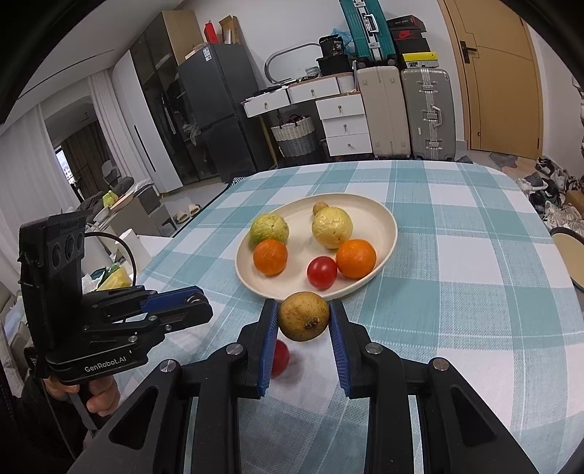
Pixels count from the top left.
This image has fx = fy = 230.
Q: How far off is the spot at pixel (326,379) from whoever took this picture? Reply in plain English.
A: The estimated depth of the spot at pixel (326,379) from the camera is 0.16 meters.
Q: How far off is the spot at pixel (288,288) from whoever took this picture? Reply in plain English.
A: The estimated depth of the spot at pixel (288,288) from the camera is 0.24 meters.
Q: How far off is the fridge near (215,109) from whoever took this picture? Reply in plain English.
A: The estimated depth of the fridge near (215,109) from the camera is 1.61 meters.
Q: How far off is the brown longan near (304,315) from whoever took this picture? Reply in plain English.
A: The estimated depth of the brown longan near (304,315) from the camera is 0.11 meters.
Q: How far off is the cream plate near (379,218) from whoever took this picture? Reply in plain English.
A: The estimated depth of the cream plate near (379,218) from the camera is 0.27 meters.
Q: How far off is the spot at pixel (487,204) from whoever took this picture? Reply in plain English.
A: The estimated depth of the spot at pixel (487,204) from the camera is 0.25 meters.
